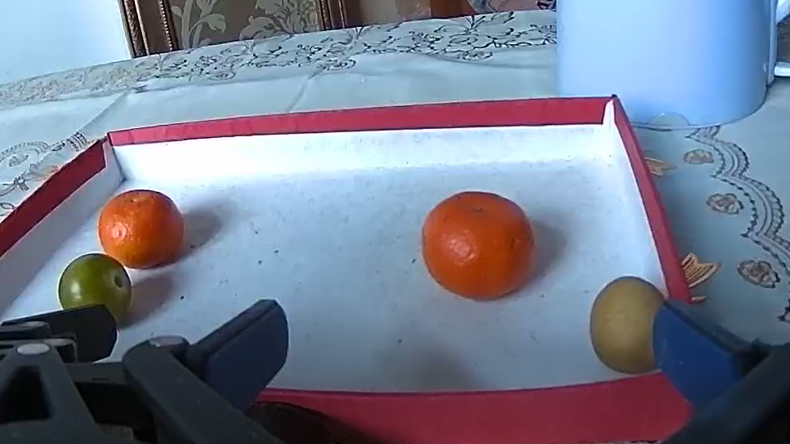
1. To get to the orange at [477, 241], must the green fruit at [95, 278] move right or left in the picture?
right
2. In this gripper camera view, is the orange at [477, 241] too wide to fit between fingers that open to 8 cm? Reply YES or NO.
NO
